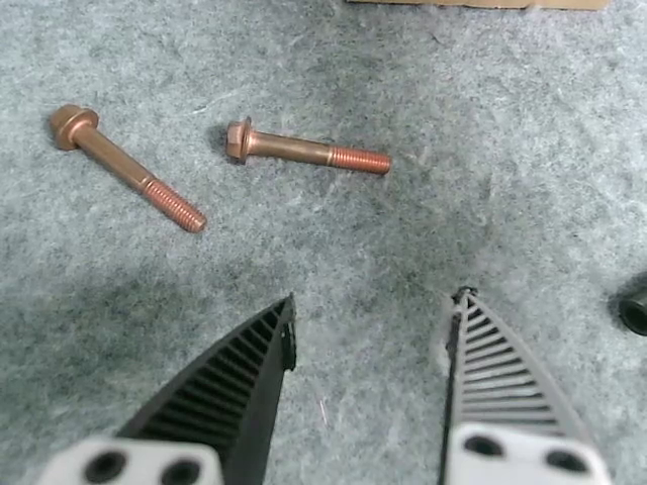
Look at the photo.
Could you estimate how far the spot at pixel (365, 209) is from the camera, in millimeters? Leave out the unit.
211

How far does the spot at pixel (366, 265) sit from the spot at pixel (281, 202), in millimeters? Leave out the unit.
48

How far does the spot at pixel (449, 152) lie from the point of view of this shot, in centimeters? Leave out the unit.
22.5

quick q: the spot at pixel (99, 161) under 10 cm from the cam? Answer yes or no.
no

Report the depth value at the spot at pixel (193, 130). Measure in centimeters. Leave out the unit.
21.2

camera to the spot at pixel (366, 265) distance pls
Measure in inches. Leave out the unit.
8.0

